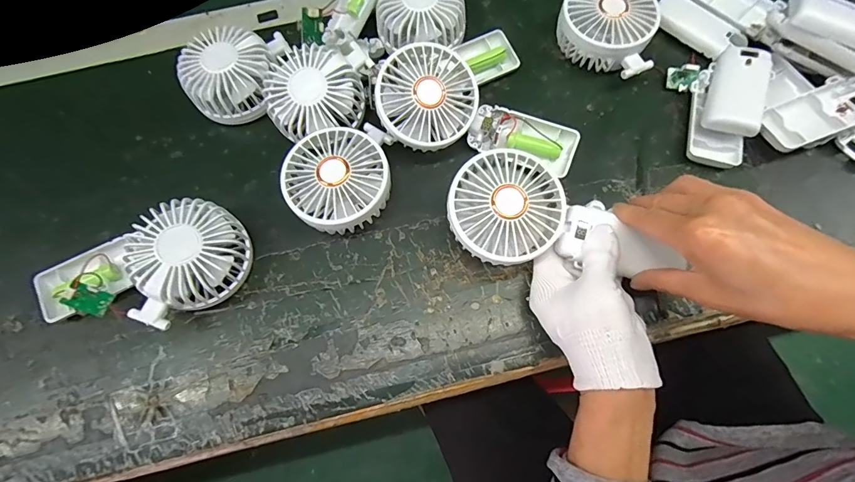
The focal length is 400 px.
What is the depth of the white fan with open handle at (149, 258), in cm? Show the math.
Opposite edges: (47, 323), (233, 215)
Actual size ~ 17.2 cm
Size in the image = sqrt((233 - 47)**2 + (323 - 215)**2) = 215 px
Depth = focal length * actual size / size in the image = 400 * 17.2 / 215 = 32.0 cm
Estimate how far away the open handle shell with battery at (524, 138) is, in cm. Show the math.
Opposite edges: (471, 123), (573, 156)
Actual size ~ 9.9 cm
Size in the image = sqrt((573 - 471)**2 + (156 - 123)**2) = 107 px
Depth = focal length * actual size / size in the image = 400 * 9.9 / 107 = 37.0 cm
